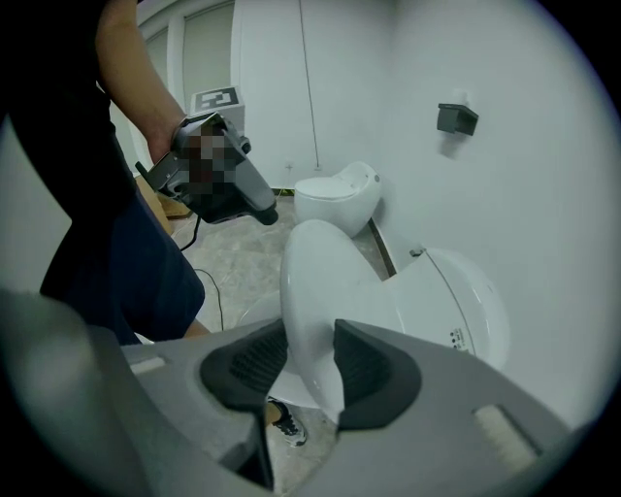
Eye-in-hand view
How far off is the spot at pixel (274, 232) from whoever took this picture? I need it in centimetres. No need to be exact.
The z-distance from the camera to the spot at pixel (274, 232) is 134 centimetres.
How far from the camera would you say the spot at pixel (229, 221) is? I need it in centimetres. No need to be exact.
The estimated depth of the spot at pixel (229, 221) from the camera is 143 centimetres.
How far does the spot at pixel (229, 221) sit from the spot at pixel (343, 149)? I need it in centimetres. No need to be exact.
The distance from the spot at pixel (343, 149) to the spot at pixel (229, 221) is 149 centimetres.
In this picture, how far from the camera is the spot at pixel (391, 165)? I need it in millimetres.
The camera sees the spot at pixel (391, 165) at a depth of 1072 millimetres.
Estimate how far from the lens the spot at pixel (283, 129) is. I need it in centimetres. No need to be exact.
The spot at pixel (283, 129) lies at roughly 133 centimetres from the camera.
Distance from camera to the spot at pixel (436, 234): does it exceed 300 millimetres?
yes
